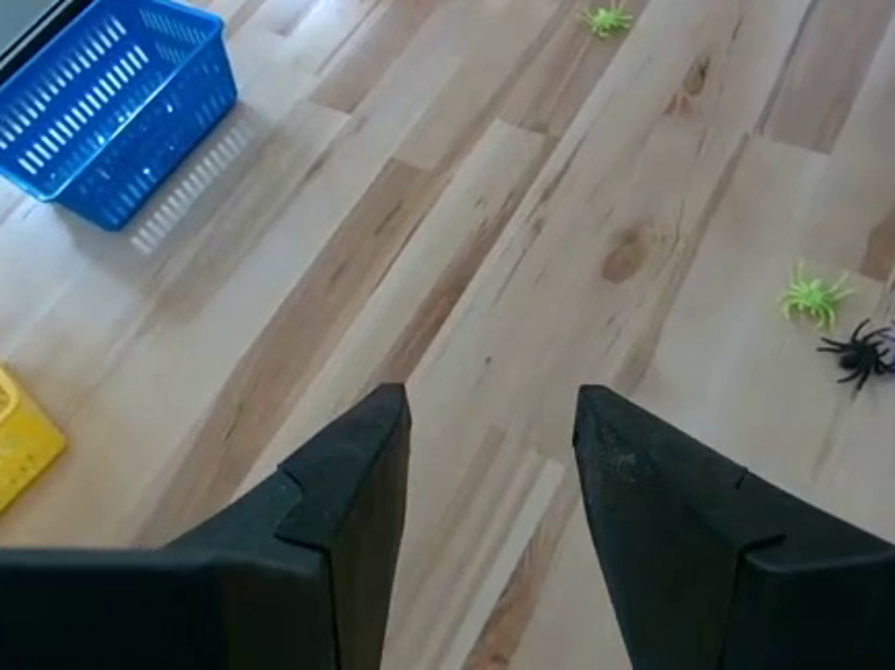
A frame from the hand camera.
When the spider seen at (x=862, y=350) is dragged toward the photo's centre, which side of it trails, left or right? Format: JSON
Answer: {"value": "right"}
After spinning the image a half circle, would the blue basket seen at (x=91, y=123) lie left or right of centre? Format: JSON
Answer: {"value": "right"}
